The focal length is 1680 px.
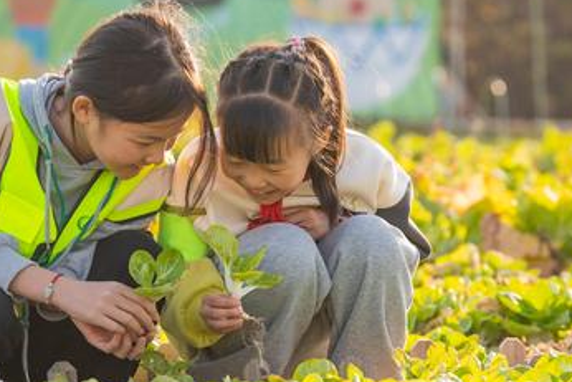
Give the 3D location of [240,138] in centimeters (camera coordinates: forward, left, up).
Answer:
(322, 9, 10)

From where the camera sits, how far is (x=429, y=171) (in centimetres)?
642

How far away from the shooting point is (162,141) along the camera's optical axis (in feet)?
10.4

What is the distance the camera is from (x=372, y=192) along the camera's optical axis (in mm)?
3610

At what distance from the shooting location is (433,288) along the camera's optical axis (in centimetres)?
421

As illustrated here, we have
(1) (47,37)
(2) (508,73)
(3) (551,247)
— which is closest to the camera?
(3) (551,247)

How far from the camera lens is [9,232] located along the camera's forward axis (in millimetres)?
3257

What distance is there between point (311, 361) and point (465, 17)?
21.0 m

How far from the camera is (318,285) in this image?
11.0 feet

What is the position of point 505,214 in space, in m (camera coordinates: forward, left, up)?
(5.44, -0.71, -0.07)

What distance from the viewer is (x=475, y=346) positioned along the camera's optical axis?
3.36 meters

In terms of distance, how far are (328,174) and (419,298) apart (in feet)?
2.33

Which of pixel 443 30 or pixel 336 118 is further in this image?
pixel 443 30

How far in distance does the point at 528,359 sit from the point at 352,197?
512 millimetres

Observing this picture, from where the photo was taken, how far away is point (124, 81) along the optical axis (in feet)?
10.2

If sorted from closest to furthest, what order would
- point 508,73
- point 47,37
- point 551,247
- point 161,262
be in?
point 161,262 → point 551,247 → point 47,37 → point 508,73

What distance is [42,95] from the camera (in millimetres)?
3323

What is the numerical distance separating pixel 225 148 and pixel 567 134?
194 inches

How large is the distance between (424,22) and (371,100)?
0.95 meters

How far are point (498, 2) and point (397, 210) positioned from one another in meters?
20.1

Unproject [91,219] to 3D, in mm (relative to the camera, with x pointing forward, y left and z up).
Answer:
(3345, 385, -56)

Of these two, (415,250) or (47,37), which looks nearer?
(415,250)
